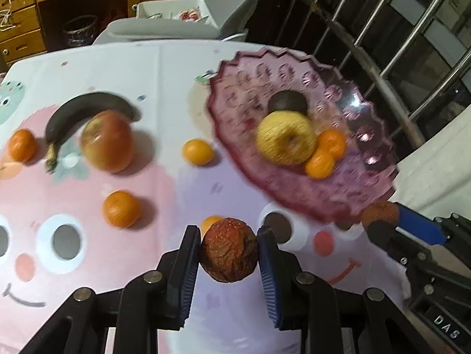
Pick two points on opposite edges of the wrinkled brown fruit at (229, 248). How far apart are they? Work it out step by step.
Actual size ≈ 3.3 cm
Edges: (229, 217), (229, 283)
Size in pixels = 283 - 217 = 66 px
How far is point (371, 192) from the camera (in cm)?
25.4
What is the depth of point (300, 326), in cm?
6.6
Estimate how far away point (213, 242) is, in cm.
11.1
